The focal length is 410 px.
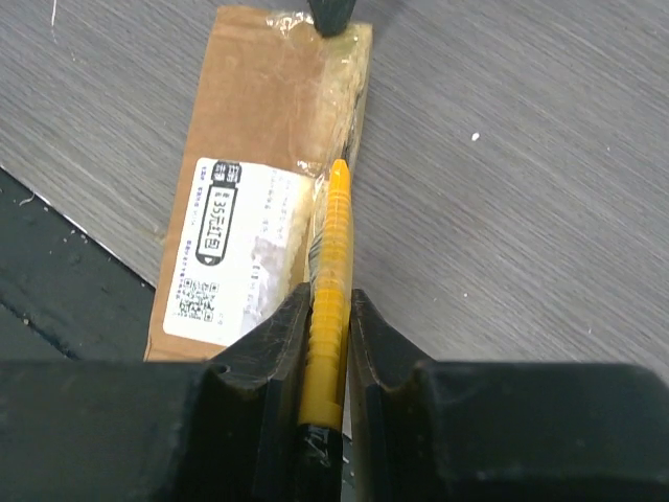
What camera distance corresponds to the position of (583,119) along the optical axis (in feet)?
0.821

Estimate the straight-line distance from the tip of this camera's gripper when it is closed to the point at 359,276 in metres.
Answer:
0.095

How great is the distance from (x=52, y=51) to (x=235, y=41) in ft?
0.529

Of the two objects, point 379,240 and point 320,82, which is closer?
point 320,82

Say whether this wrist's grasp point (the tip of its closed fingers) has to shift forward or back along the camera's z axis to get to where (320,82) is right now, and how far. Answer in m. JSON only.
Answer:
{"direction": "forward", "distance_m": 0.026}

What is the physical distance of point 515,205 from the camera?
0.807 ft

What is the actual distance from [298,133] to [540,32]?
0.189 metres

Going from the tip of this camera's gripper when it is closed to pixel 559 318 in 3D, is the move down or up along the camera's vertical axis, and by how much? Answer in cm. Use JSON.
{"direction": "down", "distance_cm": 2.2}

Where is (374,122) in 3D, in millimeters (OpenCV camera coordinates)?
(24, -78, 251)

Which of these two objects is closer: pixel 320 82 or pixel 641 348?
pixel 320 82

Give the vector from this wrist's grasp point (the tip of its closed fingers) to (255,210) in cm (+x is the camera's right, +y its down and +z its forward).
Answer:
(-3.0, -3.4, 1.9)

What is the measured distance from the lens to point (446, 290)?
0.242m

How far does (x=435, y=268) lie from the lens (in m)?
0.243

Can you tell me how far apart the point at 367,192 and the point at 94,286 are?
173mm

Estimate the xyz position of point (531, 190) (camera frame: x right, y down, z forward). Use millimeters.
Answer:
(118, -36, 247)

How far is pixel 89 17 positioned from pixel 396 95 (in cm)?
20.3

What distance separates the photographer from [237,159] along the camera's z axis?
0.564 feet

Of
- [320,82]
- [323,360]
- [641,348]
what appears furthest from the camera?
[641,348]

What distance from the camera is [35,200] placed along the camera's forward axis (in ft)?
0.813

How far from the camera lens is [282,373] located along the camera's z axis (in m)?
0.074

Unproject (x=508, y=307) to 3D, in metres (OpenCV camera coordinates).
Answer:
(0.102, 0.034, 0.241)

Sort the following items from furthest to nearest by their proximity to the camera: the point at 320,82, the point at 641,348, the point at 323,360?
the point at 641,348 → the point at 320,82 → the point at 323,360

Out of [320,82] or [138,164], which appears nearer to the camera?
[320,82]

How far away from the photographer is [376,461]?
62mm

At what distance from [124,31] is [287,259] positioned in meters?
0.205

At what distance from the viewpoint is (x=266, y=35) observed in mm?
178

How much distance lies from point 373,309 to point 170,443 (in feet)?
0.302
